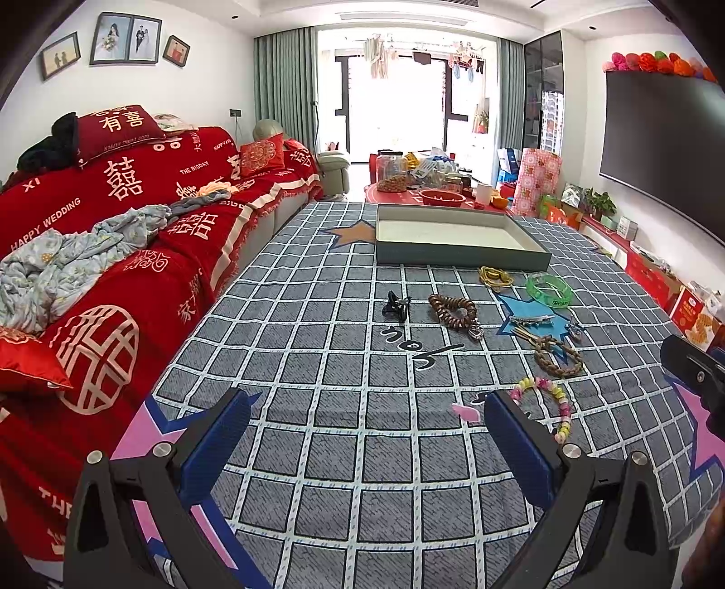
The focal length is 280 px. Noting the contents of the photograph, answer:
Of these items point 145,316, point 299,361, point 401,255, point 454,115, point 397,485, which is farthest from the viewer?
point 454,115

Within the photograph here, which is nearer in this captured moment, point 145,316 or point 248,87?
point 145,316

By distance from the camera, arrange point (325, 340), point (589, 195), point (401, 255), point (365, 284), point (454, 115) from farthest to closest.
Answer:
point (454, 115) → point (589, 195) → point (401, 255) → point (365, 284) → point (325, 340)

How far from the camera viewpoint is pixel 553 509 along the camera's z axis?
1.58 inches

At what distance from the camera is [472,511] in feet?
0.447

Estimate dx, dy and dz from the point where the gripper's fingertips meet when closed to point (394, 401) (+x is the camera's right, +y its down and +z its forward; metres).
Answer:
(0.023, 0.038, 0.085)

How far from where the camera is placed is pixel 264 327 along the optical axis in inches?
11.54

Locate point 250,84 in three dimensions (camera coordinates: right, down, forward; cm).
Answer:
(-142.1, -278.5, 238.2)

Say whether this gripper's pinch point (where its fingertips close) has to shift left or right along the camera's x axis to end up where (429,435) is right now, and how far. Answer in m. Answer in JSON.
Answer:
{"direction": "right", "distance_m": 0.047}

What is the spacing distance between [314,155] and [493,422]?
3033 mm

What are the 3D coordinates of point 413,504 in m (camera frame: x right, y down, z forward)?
(0.030, 0.123, 0.145)

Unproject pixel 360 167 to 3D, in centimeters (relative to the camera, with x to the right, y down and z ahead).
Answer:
(-9.5, -234.6, 419.5)

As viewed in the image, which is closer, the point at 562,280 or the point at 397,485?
the point at 397,485

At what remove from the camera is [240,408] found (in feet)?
0.316

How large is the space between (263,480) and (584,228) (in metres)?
2.685

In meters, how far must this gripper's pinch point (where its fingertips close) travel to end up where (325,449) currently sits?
0.086

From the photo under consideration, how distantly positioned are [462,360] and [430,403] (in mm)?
60

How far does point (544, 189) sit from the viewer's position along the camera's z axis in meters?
2.178

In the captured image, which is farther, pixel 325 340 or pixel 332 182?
pixel 332 182

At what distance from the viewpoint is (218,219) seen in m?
1.028

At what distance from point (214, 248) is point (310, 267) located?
75.7 cm

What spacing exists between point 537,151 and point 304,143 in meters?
2.662

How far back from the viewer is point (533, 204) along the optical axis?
2289 mm

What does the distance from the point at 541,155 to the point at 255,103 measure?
334.3 centimetres

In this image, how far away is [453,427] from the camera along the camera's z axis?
19.1 cm

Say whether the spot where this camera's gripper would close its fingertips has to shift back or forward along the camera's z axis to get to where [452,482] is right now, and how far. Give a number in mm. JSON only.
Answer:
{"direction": "forward", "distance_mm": 25}

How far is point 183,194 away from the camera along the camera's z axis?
132.7 cm
